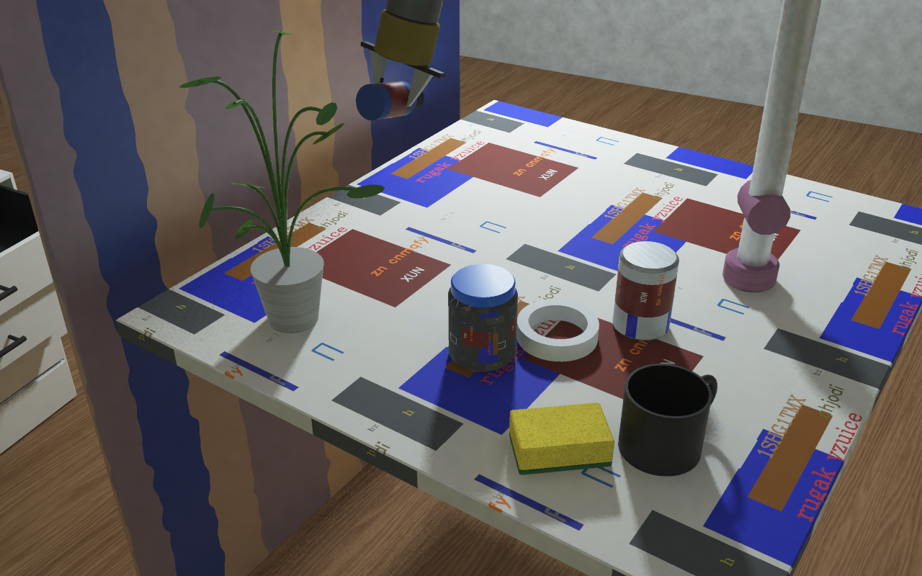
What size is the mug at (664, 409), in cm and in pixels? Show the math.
Real size ≈ 12.2 cm
Opposite edges: (649, 473), (676, 366)
Apparent size = √((676 - 649)² + (473 - 366)²) = 110 px
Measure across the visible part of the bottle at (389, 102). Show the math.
Real size ≈ 4.3 cm
Opposite edges: (388, 82), (391, 117)
Apparent size = √((391 - 388)² + (117 - 82)²) = 35 px
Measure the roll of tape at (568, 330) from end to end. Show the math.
Real size ≈ 10.3 cm
Opposite edges: (516, 330), (598, 330)
Apparent size = 598 - 516 = 82 px
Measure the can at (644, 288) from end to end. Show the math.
Real size ≈ 12.6 cm
Opposite edges: (637, 340), (651, 242)
Apparent size = √((651 - 637)² + (340 - 242)²) = 99 px
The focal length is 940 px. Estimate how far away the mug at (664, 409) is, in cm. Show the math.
Depth = focal length × real size / apparent size = 940 × 12.2 / 110 = 104.3 cm
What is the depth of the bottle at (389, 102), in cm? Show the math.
Depth = focal length × real size / apparent size = 940 × 4.3 / 35 = 115.5 cm
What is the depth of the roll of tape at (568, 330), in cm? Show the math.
Depth = focal length × real size / apparent size = 940 × 10.3 / 82 = 118.1 cm
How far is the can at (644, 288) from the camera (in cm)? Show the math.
Depth = focal length × real size / apparent size = 940 × 12.6 / 99 = 119.6 cm
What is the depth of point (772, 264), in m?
1.300
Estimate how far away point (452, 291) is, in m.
1.120
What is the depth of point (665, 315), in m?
1.194
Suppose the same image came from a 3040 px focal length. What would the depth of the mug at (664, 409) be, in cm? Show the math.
Depth = focal length × real size / apparent size = 3040 × 12.2 / 110 = 337.2 cm
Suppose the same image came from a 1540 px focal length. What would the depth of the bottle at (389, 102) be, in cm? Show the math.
Depth = focal length × real size / apparent size = 1540 × 4.3 / 35 = 189.2 cm
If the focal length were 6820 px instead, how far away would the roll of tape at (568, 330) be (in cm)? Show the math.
Depth = focal length × real size / apparent size = 6820 × 10.3 / 82 = 856.7 cm
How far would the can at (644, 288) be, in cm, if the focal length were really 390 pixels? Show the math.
Depth = focal length × real size / apparent size = 390 × 12.6 / 99 = 49.6 cm
